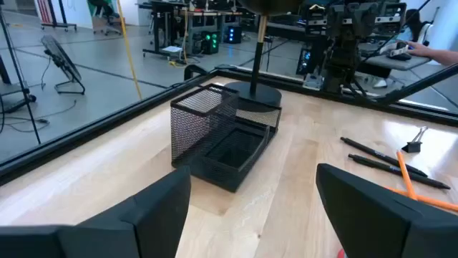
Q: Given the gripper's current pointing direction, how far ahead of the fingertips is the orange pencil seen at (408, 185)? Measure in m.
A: 0.199 meters.
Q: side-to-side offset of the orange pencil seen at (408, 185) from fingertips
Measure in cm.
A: 25.4 centimeters to the right.
